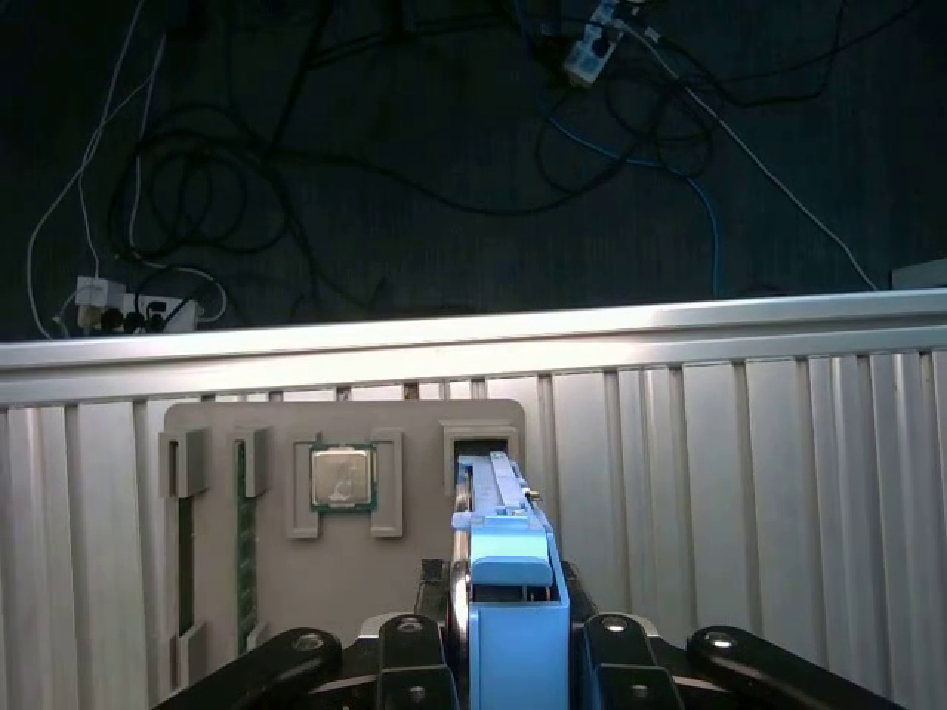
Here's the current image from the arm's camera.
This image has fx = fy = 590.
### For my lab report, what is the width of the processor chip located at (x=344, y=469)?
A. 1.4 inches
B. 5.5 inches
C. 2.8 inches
A

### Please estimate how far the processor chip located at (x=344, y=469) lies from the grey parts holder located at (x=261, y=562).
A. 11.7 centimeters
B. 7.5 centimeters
B

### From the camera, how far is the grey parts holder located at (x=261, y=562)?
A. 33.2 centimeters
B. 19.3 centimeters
A

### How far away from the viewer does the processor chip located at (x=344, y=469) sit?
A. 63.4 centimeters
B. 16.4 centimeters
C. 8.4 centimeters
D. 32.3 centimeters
D

